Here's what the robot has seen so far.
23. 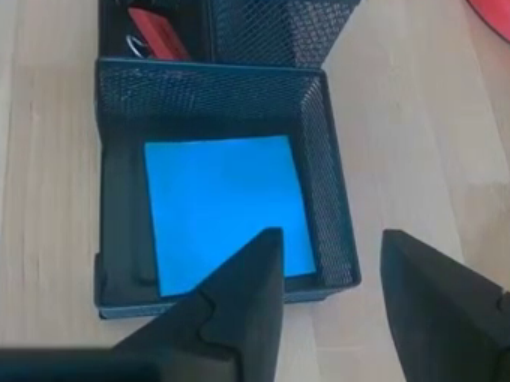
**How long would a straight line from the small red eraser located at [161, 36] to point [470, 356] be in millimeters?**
226 mm

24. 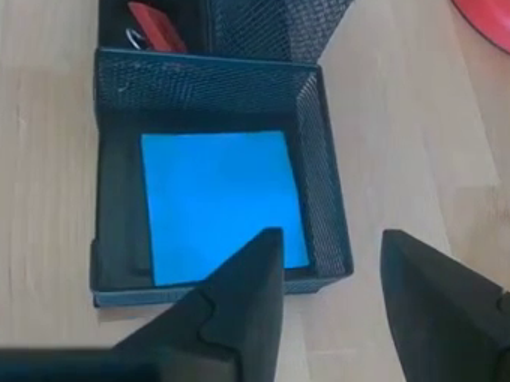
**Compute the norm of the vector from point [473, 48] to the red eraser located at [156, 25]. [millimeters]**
219 mm

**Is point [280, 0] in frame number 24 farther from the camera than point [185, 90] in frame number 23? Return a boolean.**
False

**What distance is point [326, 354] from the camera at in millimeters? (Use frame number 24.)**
242 mm

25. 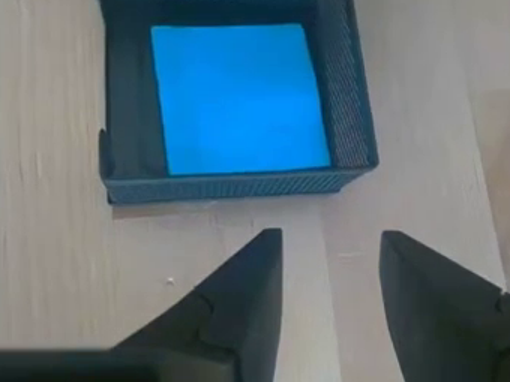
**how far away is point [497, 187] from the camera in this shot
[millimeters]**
255 mm

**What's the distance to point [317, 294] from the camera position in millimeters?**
229 mm

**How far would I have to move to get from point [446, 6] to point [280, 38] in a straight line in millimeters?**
108 mm

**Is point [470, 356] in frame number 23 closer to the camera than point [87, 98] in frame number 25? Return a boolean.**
True

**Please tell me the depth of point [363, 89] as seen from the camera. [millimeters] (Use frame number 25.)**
192 mm

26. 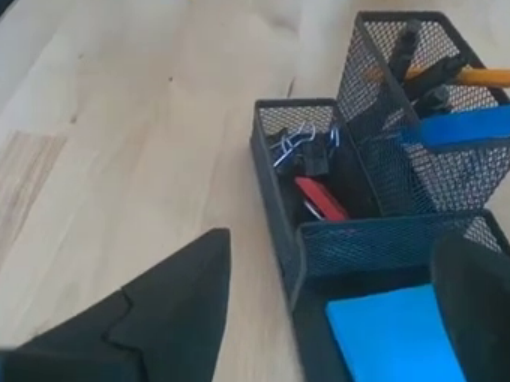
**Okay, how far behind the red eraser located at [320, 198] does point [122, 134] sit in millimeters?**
54 mm

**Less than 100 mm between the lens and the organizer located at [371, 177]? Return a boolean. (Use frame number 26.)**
False

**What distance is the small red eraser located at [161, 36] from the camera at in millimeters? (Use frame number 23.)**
252 mm

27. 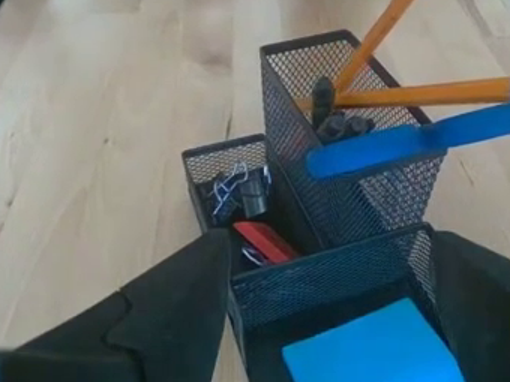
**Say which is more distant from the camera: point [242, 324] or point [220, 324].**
Point [242, 324]

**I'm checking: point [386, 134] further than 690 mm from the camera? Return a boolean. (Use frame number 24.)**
False

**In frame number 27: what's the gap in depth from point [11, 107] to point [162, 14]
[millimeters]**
96 mm

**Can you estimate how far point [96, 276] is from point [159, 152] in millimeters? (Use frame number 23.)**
68 mm

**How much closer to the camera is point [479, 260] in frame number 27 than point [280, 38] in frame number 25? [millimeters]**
157 mm

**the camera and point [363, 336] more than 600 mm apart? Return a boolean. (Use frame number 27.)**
False

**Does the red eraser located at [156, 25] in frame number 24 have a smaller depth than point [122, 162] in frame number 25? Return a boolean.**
False

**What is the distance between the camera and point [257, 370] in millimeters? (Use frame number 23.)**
72 mm

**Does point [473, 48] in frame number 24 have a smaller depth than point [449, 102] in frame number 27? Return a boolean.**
False

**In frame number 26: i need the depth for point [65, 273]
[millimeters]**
259 mm

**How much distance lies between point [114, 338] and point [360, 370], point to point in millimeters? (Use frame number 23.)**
119 mm

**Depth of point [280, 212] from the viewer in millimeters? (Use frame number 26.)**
256 mm

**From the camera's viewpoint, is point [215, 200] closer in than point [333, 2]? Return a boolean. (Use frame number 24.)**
False

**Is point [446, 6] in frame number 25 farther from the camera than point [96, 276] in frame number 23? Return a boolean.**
True

